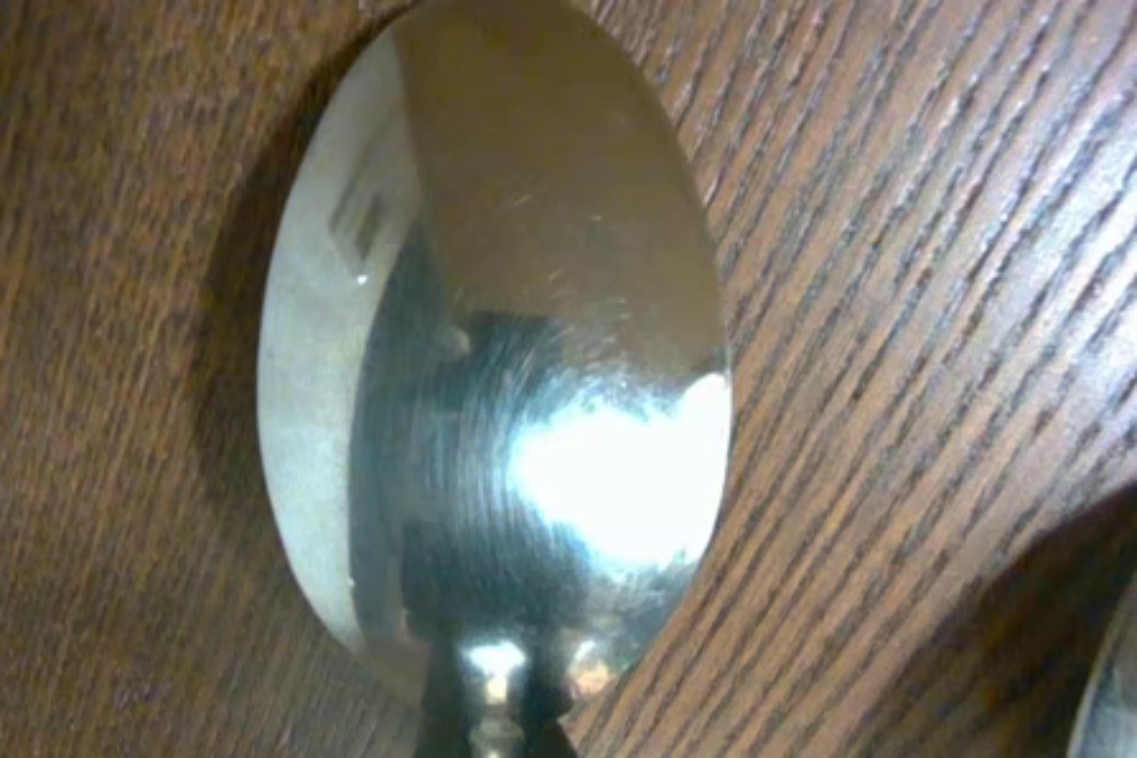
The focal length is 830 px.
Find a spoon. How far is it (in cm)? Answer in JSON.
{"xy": [494, 367], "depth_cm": 7.3}
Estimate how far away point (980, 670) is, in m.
0.091
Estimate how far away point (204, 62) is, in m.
0.074
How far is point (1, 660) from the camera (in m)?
0.095
